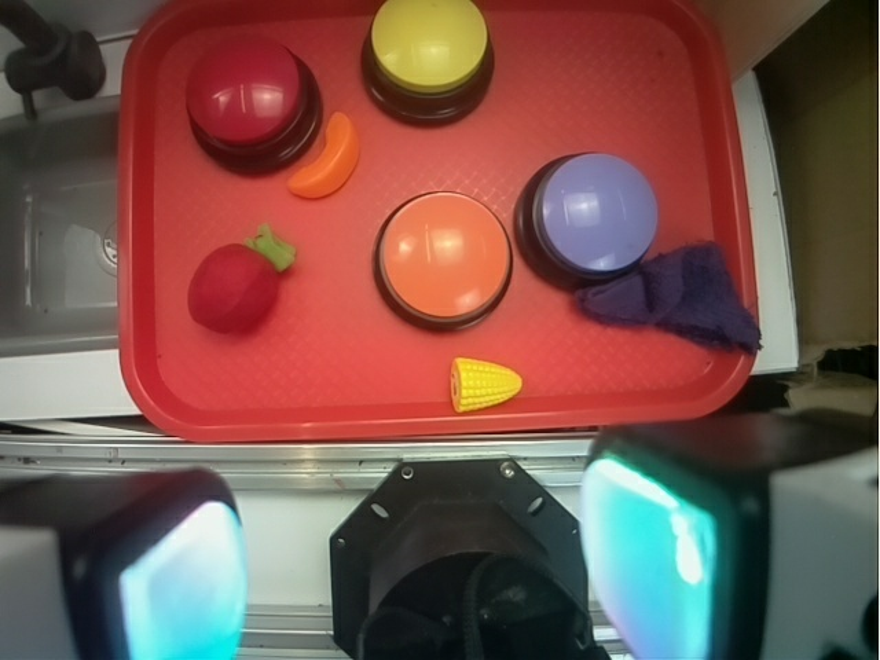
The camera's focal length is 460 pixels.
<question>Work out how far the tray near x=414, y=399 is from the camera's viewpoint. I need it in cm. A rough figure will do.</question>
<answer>29 cm</answer>
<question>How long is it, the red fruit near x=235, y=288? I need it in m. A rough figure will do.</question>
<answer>0.07 m</answer>
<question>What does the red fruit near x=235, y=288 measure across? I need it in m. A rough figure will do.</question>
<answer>0.05 m</answer>
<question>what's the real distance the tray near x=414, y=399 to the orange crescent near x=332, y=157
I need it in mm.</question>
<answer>160 mm</answer>
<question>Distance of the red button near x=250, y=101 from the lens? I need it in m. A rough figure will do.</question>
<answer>0.26 m</answer>
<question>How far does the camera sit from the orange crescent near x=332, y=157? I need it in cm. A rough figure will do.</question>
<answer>28 cm</answer>
